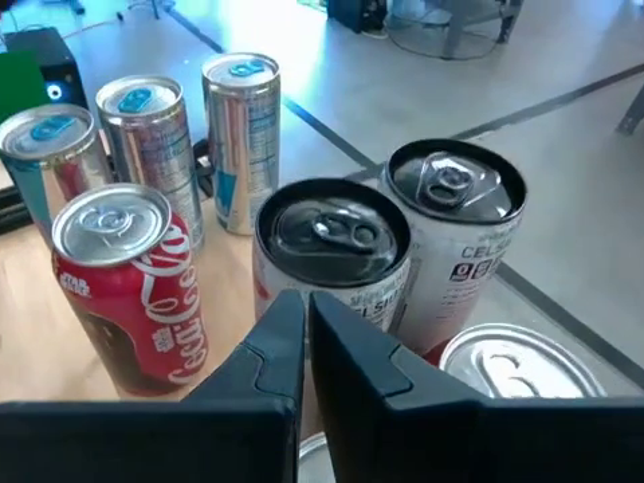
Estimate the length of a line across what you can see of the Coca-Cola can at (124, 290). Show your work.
Physical span ~ 6.0 cm
Opposite edges: (68, 300), (197, 279)
Span in the image = sqrt((197 - 68)**2 + (300 - 279)**2) = 131 px
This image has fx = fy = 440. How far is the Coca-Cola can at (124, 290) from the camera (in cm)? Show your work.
Depth = focal length * physical span / span in the image = 440 * 6.0 / 131 = 20.2 cm
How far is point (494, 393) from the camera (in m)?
0.144
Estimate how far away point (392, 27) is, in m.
3.407
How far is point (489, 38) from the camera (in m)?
3.283
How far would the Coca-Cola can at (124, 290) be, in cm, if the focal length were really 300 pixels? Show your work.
Depth = focal length * physical span / span in the image = 300 * 6.0 / 131 = 13.7 cm
